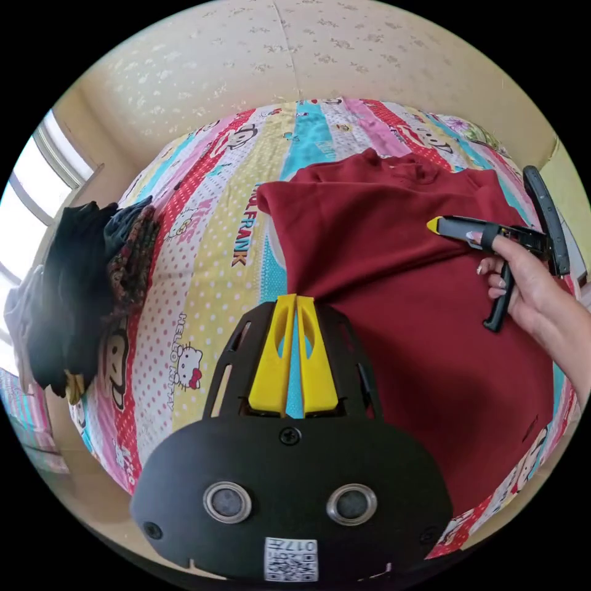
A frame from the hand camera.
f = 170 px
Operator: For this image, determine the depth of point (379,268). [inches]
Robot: 7.2 inches
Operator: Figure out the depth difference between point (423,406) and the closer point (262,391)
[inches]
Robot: 3.0 inches
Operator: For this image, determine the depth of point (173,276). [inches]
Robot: 9.6 inches
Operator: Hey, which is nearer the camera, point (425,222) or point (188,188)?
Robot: point (425,222)
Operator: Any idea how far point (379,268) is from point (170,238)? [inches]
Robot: 14.6 inches
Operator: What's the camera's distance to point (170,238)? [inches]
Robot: 10.9 inches
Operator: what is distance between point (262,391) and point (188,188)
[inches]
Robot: 20.6 inches
